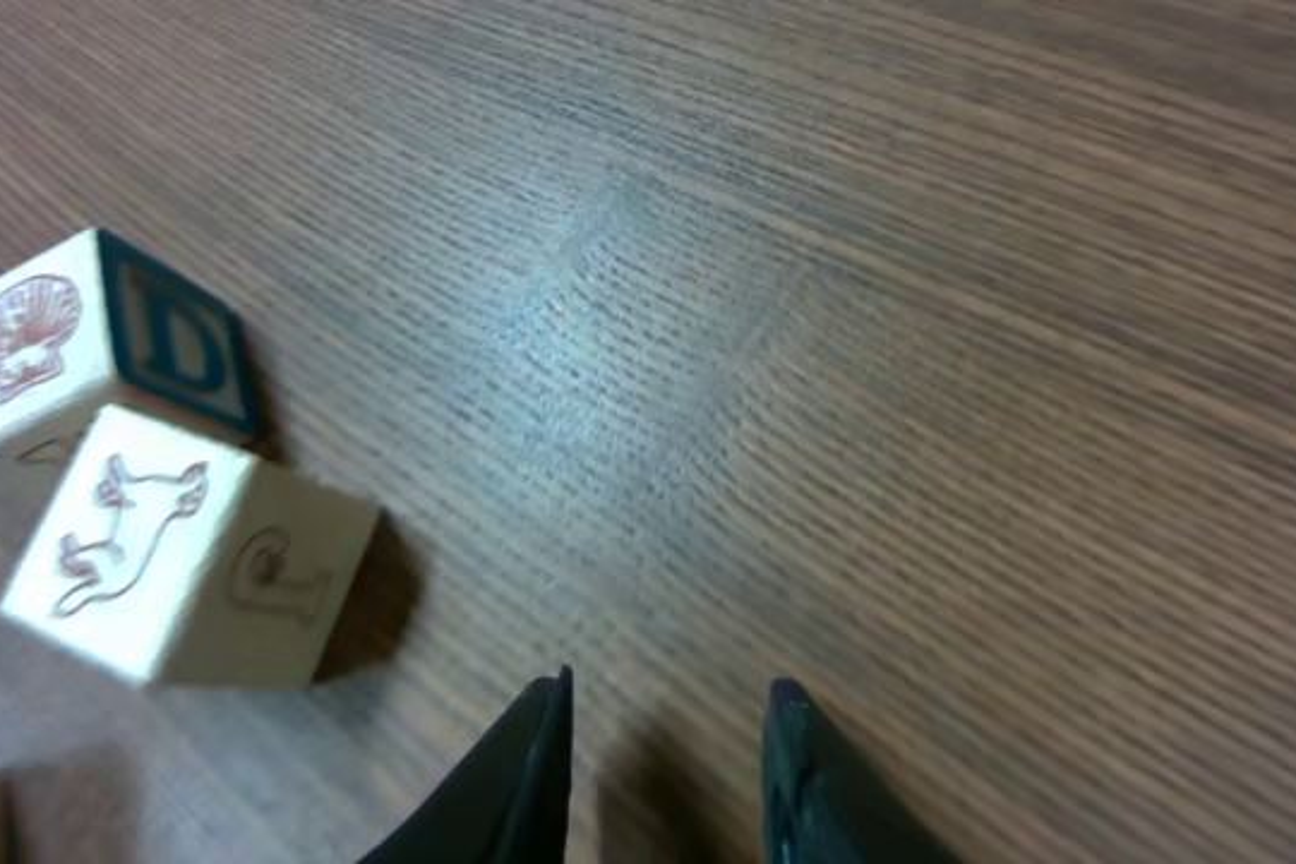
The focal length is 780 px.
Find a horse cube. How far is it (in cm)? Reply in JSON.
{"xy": [198, 550], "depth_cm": 9.7}
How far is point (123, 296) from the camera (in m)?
0.118
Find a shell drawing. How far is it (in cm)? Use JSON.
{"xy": [27, 325], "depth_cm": 11.6}
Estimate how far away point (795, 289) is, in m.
0.122
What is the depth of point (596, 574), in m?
0.116
